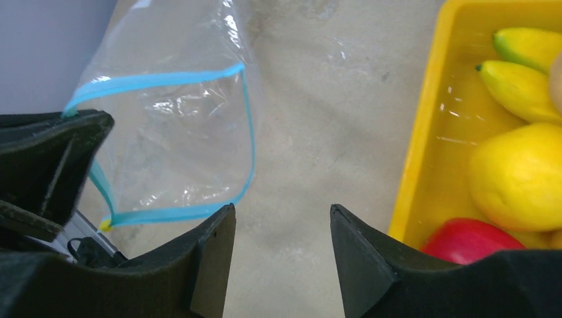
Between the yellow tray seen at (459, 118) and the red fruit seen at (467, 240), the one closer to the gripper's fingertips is the red fruit.
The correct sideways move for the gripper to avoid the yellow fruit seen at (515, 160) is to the left.
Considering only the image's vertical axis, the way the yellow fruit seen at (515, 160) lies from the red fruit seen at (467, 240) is up.
